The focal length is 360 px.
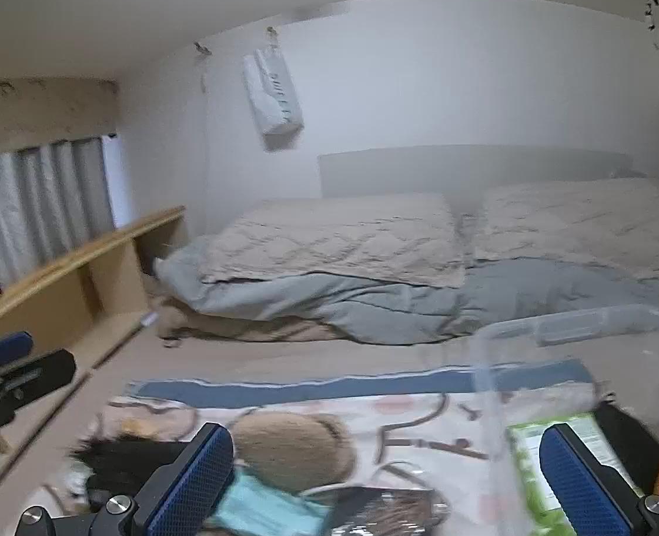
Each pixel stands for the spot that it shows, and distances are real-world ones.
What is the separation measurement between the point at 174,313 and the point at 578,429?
0.94 m

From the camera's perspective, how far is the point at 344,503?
0.34 m

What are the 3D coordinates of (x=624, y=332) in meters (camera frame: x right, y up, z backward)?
(0.356, -0.066, -0.329)

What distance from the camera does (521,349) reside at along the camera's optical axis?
371 millimetres

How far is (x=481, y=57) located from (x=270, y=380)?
1.16 m

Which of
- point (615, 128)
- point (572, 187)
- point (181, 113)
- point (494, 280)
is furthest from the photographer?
point (181, 113)

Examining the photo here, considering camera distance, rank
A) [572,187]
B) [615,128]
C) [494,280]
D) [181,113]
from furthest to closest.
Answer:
[181,113], [615,128], [572,187], [494,280]

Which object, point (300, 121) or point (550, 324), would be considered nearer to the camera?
point (550, 324)

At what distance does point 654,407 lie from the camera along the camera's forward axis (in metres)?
0.29

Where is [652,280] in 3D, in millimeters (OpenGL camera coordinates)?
(779, 2, -628)

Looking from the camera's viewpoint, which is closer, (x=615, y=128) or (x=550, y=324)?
(x=550, y=324)

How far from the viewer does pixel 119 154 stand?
1.33 metres

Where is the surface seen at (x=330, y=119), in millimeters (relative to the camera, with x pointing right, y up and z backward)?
(-13, 505, -1160)

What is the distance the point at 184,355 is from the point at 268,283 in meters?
0.29

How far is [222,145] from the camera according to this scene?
1.25 meters

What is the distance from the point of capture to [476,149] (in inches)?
42.95

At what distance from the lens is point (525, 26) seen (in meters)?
0.92

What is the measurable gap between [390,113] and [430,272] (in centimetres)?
62.0

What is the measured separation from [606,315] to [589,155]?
0.99 meters

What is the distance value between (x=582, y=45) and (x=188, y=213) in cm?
160.3

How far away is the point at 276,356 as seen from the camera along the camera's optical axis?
31.71 inches

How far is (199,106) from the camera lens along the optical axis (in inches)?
47.86

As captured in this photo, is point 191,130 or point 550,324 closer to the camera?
point 550,324
